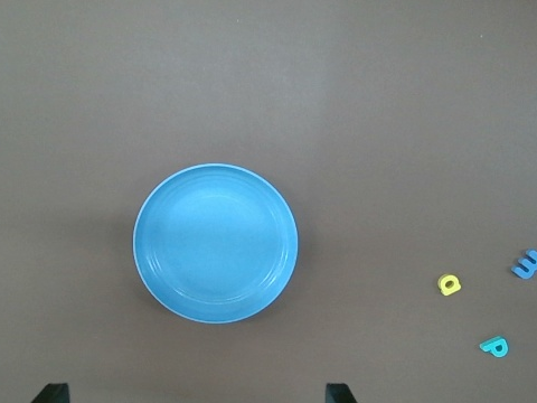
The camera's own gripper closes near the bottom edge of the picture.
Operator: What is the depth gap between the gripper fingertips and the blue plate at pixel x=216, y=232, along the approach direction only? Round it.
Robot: About 0.38 m.
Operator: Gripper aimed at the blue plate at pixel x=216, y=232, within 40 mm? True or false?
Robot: True.
